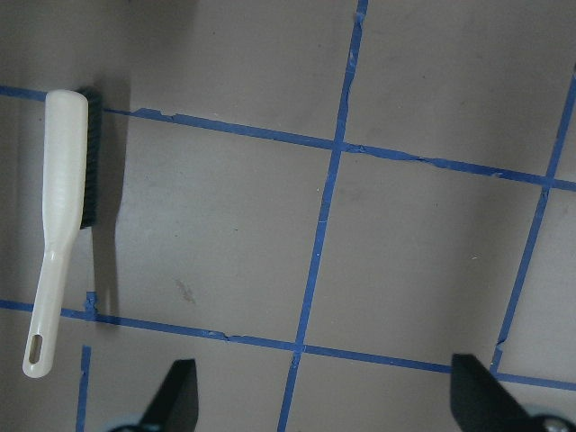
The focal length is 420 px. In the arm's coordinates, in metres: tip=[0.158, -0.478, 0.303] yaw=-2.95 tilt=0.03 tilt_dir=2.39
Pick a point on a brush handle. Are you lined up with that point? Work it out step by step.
Brush handle: at (67, 107)
Going straight down, the gripper lands at: (297, 231)
Error right in the picture ≈ -0.215 m
Error up in the picture ≈ 0.132 m
Picture right, in the arm's axes = (cos(yaw), sin(yaw)) = (cos(-2.95), sin(-2.95)) = (-0.982, -0.190)
Picture up, in the arm's axes = (-sin(yaw), cos(yaw)) = (0.190, -0.982)
Move = error right × picture right + error up × picture up = -0.215 × (-0.982, -0.190) + 0.132 × (0.190, -0.982) = (0.236, -0.089) m
Goal = tip + move = (0.158, -0.478) + (0.236, -0.089) = (0.394, -0.567) m
Length of the move = √(0.236² + (-0.089)²) = 0.252 m
Lined up (within 0.02 m)? 0.252 ≥ 0.02, so no
